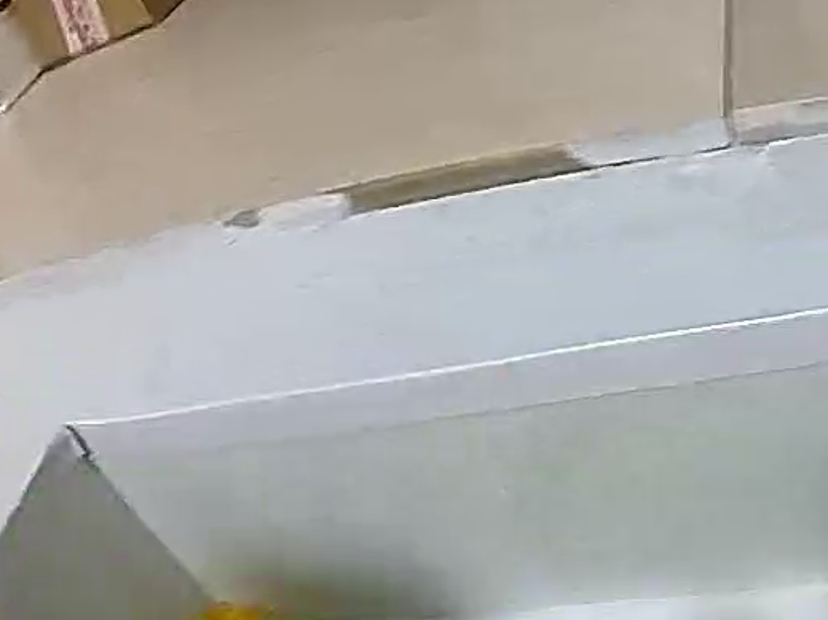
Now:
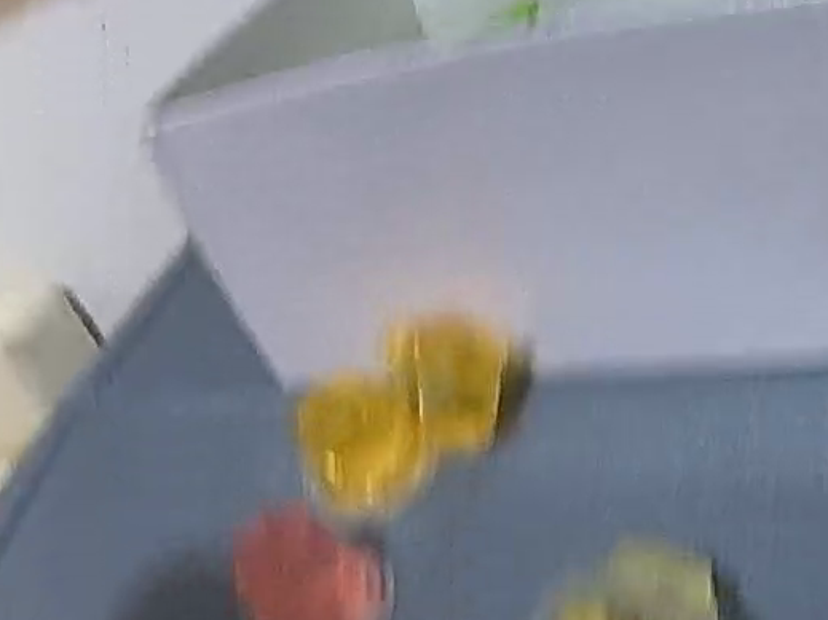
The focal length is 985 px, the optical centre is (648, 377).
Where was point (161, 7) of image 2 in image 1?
out of view
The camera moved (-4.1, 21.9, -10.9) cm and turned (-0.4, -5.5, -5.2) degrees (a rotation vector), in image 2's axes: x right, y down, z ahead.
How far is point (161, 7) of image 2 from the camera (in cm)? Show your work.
Match in image 1: out of view, so can't triangulate
Estimated depth ≈ 58.4 cm
